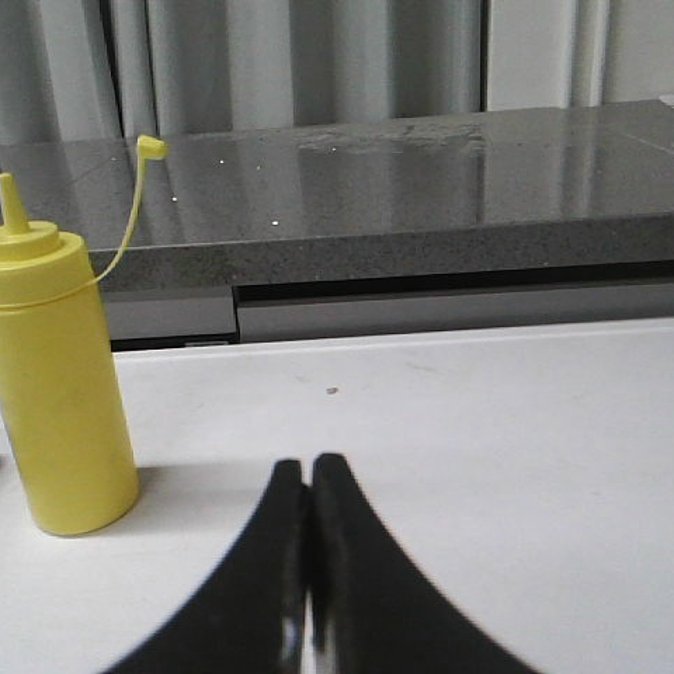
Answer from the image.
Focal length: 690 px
### How far is the bottle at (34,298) laterally from where the fingertips are? No need to be exact.
5 inches to the left.

### With 4 inches more along my pointing direction, would I still be short of the bottle?
Yes.

